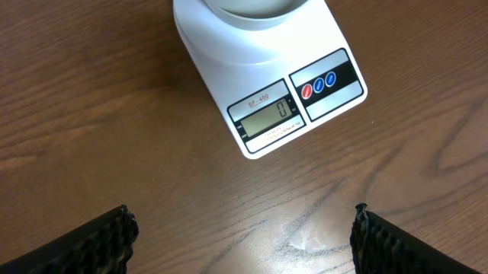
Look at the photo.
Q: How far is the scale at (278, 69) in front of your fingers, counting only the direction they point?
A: 18.9 cm
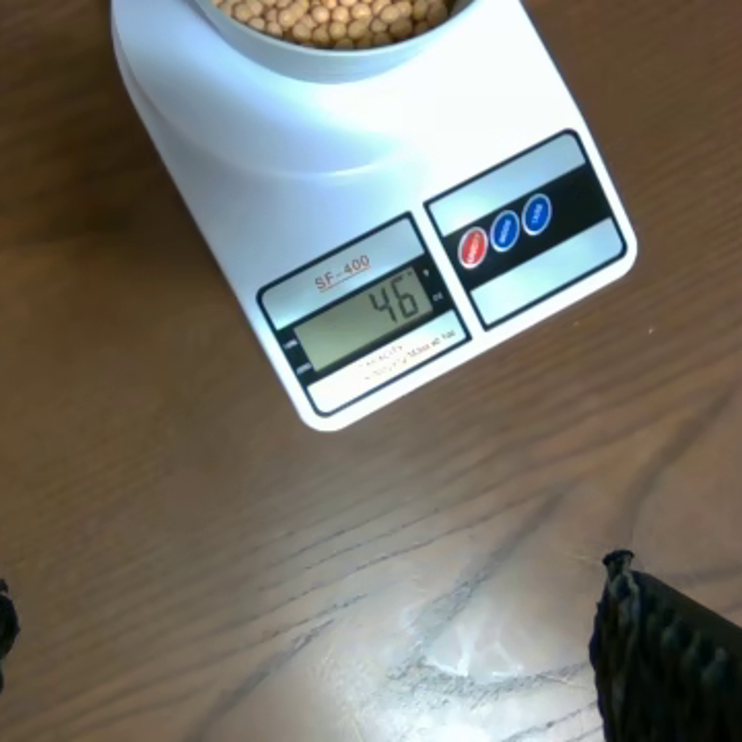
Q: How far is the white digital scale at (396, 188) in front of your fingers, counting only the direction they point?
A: 18.8 cm
